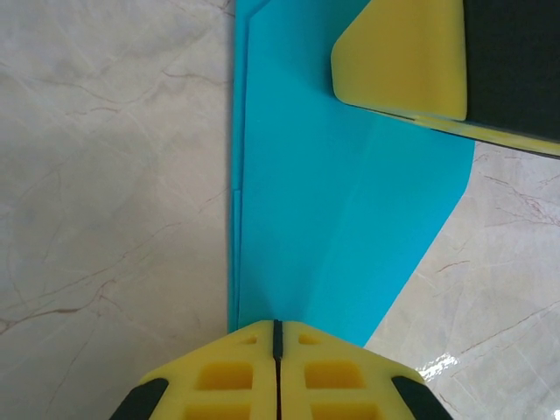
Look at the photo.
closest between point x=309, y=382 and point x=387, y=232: point x=309, y=382
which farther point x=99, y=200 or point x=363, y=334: point x=363, y=334
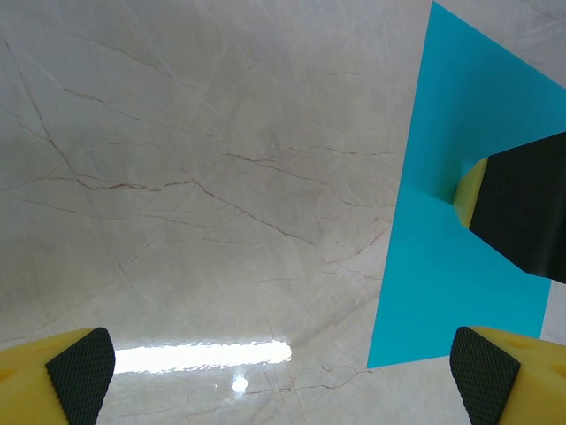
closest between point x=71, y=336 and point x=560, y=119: point x=71, y=336
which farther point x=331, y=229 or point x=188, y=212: point x=331, y=229
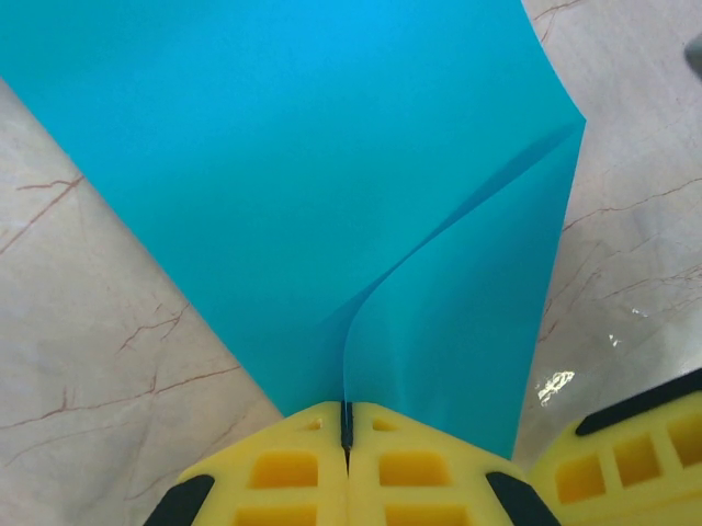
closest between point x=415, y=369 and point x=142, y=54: point x=142, y=54
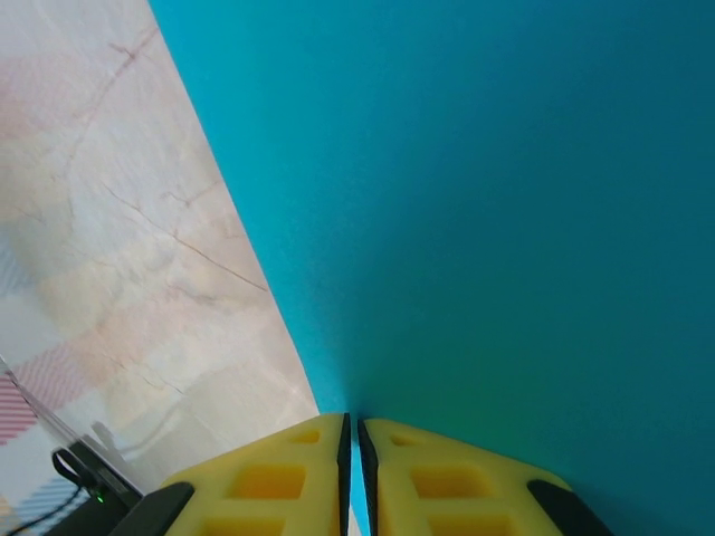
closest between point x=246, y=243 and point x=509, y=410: point x=509, y=410
